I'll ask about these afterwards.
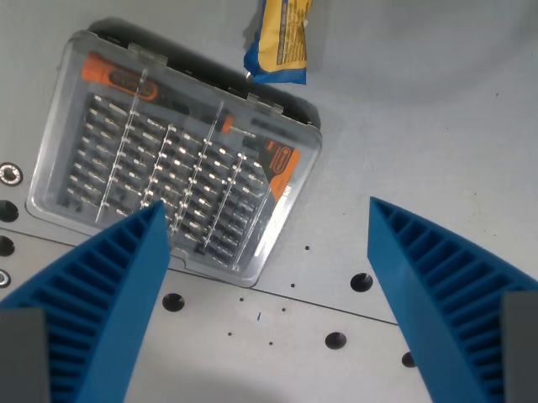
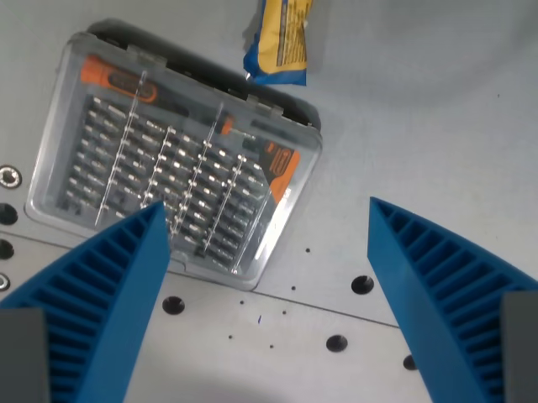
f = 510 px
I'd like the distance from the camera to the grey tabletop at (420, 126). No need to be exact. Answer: 0.35 metres.
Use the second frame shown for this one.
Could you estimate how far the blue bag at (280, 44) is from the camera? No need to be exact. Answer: 0.30 metres.
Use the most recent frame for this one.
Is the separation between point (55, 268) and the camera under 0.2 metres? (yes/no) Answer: Yes.
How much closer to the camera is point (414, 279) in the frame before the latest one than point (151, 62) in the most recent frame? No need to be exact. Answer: 0.20 metres.
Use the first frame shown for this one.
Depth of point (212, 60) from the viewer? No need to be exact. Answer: 0.33 metres.
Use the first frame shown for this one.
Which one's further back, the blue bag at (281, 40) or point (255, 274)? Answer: Point (255, 274).
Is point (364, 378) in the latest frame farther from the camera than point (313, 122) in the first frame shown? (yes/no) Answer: Yes.
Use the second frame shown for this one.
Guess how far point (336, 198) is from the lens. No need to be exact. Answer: 0.38 metres.
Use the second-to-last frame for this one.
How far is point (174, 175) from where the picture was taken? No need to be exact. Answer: 0.35 metres.
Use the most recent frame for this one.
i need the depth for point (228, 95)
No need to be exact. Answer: 0.33 metres.
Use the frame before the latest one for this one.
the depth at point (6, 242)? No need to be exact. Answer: 0.39 metres.
